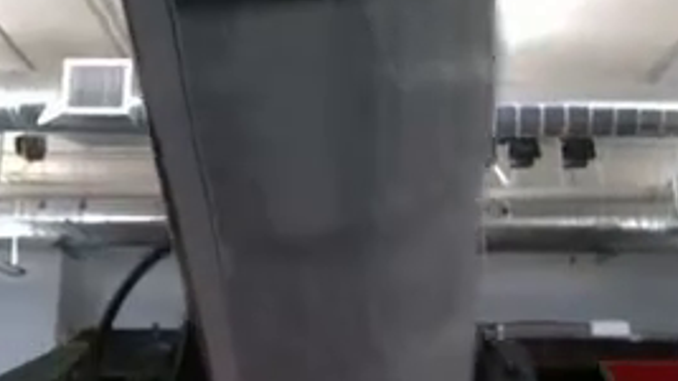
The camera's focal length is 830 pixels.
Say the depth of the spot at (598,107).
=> Around 13 feet
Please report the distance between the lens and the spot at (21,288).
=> Around 16 feet
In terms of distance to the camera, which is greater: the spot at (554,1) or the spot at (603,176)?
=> The spot at (603,176)
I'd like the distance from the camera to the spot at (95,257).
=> Around 17 feet
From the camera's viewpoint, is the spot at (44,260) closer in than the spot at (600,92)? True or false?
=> False
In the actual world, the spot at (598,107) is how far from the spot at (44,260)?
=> Around 11 feet
